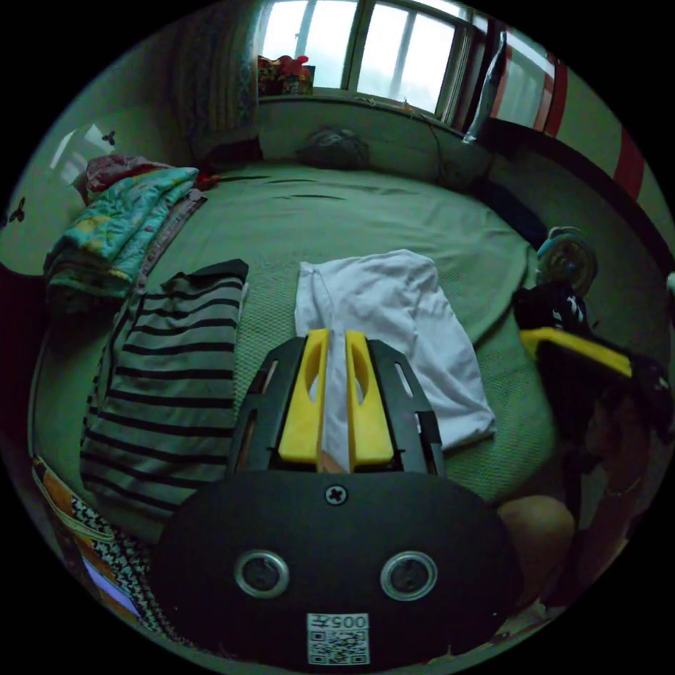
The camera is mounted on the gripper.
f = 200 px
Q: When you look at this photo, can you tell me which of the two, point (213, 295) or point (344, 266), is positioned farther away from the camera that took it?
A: I think point (344, 266).
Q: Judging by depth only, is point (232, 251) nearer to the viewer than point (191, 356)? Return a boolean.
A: False
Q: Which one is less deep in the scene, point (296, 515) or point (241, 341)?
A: Looks like point (296, 515).
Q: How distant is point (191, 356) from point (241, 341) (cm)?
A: About 7.2 centimetres apart.
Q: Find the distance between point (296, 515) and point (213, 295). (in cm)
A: 28.9 centimetres
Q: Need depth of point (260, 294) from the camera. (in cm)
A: It's about 30.2 centimetres away.
